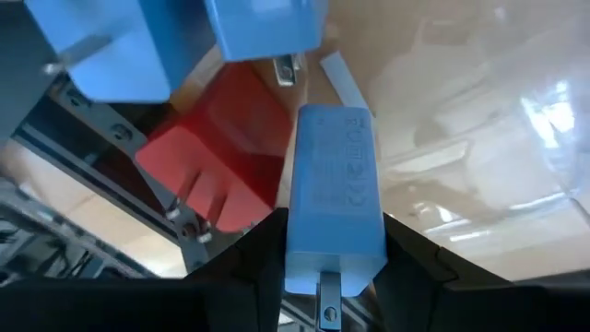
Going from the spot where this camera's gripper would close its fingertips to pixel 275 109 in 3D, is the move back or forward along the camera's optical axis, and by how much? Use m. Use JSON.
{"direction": "forward", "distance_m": 0.024}

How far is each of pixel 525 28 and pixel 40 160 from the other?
0.897ft

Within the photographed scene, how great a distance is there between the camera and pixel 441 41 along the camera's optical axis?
11.7 centimetres

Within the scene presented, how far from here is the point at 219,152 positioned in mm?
94

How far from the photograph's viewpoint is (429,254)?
2.77 inches

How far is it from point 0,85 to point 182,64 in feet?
0.351

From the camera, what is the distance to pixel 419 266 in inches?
2.59

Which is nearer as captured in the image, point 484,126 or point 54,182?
point 484,126

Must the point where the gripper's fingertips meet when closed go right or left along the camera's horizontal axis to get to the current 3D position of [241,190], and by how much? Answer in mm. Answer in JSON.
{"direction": "left", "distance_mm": 29}

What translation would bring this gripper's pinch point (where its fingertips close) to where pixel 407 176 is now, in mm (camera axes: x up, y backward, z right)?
(15, -57, 51)

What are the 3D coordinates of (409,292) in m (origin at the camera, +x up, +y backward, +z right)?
(-0.029, -0.070, 0.027)

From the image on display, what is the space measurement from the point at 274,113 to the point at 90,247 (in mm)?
228

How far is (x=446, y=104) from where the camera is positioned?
13.5cm

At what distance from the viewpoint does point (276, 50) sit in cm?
7.7

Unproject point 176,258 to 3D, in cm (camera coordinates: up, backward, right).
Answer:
(-7.8, -26.0, -10.6)

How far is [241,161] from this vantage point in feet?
0.330

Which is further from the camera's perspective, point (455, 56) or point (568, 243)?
point (568, 243)

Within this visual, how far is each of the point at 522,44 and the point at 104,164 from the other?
0.212 metres

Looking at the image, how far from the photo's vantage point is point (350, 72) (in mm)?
129

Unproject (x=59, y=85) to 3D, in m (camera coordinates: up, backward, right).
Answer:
(0.036, -0.127, -0.102)

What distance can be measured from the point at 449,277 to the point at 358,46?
9.5 cm

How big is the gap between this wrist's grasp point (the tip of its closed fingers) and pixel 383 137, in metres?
0.063

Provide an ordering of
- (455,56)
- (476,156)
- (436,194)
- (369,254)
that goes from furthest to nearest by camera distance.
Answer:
(436,194) > (476,156) > (455,56) > (369,254)

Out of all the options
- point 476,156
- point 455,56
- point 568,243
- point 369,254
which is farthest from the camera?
point 568,243

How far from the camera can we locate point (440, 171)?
0.527 ft

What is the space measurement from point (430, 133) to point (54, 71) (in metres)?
0.167

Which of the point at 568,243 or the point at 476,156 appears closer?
the point at 476,156
